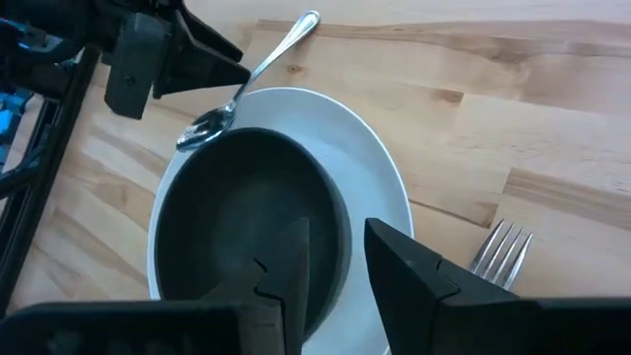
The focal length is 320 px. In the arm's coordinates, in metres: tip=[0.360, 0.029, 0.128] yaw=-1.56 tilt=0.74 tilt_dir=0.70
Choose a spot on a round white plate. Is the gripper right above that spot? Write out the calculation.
Round white plate: at (294, 111)
Going straight down, the gripper lands at: (426, 235)
Offset right in the picture ≈ -0.101 m
Offset up in the picture ≈ 0.106 m
Picture right, in the arm's axes = (cos(yaw), sin(yaw)) = (cos(-1.56), sin(-1.56)) = (0.011, -1.000)
Picture up, in the arm's axes = (-sin(yaw), cos(yaw)) = (1.000, 0.011)
Move = offset right · picture right + offset up · picture up = -0.101 · (0.011, -1.000) + 0.106 · (1.000, 0.011) = (0.105, 0.102) m
Goal = tip + move = (0.360, 0.029) + (0.105, 0.102) = (0.465, 0.131) m
Length of the move = √(0.105² + 0.102²) = 0.146 m
Lined up (within 0.02 m)? 0.146 ≥ 0.02, so no
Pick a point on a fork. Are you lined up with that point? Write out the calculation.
Fork: at (500, 274)
Going straight down, the gripper lands at: (426, 235)
Offset right in the picture ≈ 0.044 m
Offset up in the picture ≈ -0.024 m
Picture right, in the arm's axes = (cos(yaw), sin(yaw)) = (cos(-1.56), sin(-1.56)) = (0.011, -1.000)
Picture up, in the arm's axes = (-sin(yaw), cos(yaw)) = (1.000, 0.011)
Move = offset right · picture right + offset up · picture up = 0.044 · (0.011, -1.000) + (-0.024) · (1.000, 0.011) = (-0.024, -0.044) m
Goal = tip + move = (0.360, 0.029) + (-0.024, -0.044) = (0.336, -0.015) m
Length of the move = √((-0.024)² + (-0.044)²) = 0.050 m
Lined up (within 0.02 m)? 0.050 ≥ 0.02, so no
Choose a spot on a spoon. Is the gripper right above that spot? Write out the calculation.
Spoon: at (213, 122)
Going straight down, the gripper lands at: (426, 235)
Offset right in the picture ≈ -0.172 m
Offset up in the picture ≈ 0.102 m
Picture right, in the arm's axes = (cos(yaw), sin(yaw)) = (cos(-1.56), sin(-1.56)) = (0.011, -1.000)
Picture up, in the arm's axes = (-sin(yaw), cos(yaw)) = (1.000, 0.011)
Move = offset right · picture right + offset up · picture up = -0.172 · (0.011, -1.000) + 0.102 · (1.000, 0.011) = (0.100, 0.173) m
Goal = tip + move = (0.360, 0.029) + (0.100, 0.173) = (0.460, 0.202) m
Length of the move = √(0.100² + 0.173²) = 0.200 m
Lined up (within 0.02 m)? 0.200 ≥ 0.02, so no
